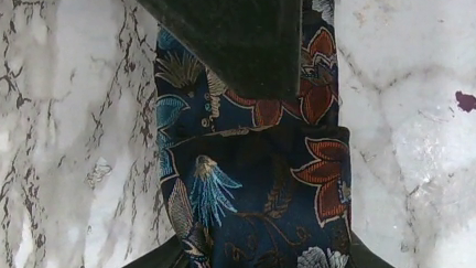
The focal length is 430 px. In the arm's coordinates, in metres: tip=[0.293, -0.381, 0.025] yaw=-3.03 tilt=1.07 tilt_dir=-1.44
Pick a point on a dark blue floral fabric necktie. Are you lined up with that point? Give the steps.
Dark blue floral fabric necktie: at (256, 171)
Going straight down, the gripper lands at: (271, 228)
Gap right in the picture ≈ -0.001 m
Gap up in the picture ≈ 0.011 m
Picture right, in the arm's axes = (cos(yaw), sin(yaw)) = (cos(-3.03), sin(-3.03)) = (-0.994, -0.111)
Picture up, in the arm's axes = (-sin(yaw), cos(yaw)) = (0.111, -0.994)
Move = gap right × picture right + gap up × picture up = -0.001 × (-0.994, -0.111) + 0.011 × (0.111, -0.994) = (0.002, -0.011) m
Goal = tip + move = (0.293, -0.381) + (0.002, -0.011) = (0.295, -0.392) m
Distance to move = √(0.002² + (-0.011)²) = 0.011 m
Lined up (within 0.02 m)? 0.011 < 0.02, so yes
